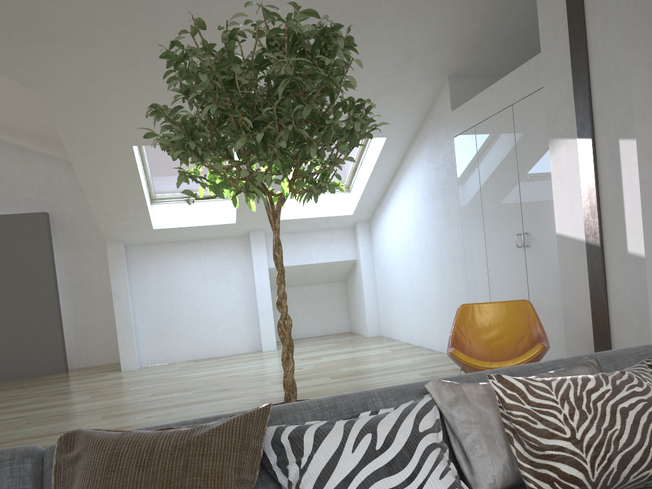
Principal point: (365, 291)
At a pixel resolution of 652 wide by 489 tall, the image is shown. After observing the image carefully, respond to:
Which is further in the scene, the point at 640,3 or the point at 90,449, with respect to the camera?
the point at 640,3

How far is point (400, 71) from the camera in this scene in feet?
17.6

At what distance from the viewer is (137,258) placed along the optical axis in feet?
25.0

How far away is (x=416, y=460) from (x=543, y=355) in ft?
7.71

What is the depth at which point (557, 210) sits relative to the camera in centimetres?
392

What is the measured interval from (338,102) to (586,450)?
1294mm

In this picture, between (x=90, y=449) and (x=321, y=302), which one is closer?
(x=90, y=449)

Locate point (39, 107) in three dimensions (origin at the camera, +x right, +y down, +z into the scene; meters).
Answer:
(-3.02, -1.70, 5.24)

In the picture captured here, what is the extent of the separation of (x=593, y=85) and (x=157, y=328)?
6266mm

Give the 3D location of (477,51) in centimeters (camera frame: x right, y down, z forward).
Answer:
(106, -226, 533)

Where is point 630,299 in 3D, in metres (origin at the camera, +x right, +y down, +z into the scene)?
(1.57, 0.05, 3.35)

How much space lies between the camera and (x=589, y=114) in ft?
11.4

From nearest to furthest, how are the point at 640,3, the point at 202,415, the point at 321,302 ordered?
the point at 640,3 → the point at 202,415 → the point at 321,302

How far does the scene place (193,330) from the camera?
7.85 metres

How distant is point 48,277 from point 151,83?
419cm

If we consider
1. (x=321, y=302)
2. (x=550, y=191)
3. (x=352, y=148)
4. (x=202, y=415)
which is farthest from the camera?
(x=321, y=302)

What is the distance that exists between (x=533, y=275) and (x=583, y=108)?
1.43m

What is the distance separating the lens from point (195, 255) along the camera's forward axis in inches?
309

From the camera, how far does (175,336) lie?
779 cm

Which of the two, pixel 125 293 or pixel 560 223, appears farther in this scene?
pixel 125 293

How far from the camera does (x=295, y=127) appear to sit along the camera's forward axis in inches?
71.2

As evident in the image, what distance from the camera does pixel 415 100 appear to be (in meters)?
5.86

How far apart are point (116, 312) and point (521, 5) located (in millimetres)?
5942
